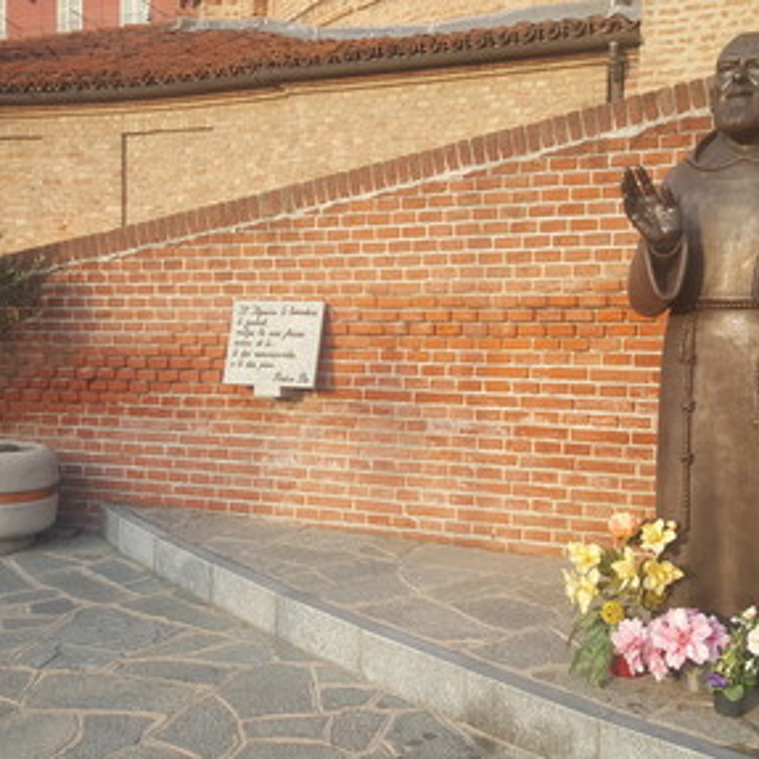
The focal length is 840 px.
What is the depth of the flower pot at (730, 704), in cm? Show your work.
Edges: (712, 703), (755, 703)
Real span ≈ 16.1 cm
Span in the image = 755 - 712 = 43 px
Depth = focal length * real span / span in the image = 840 * 16.1 / 43 = 314.5 cm
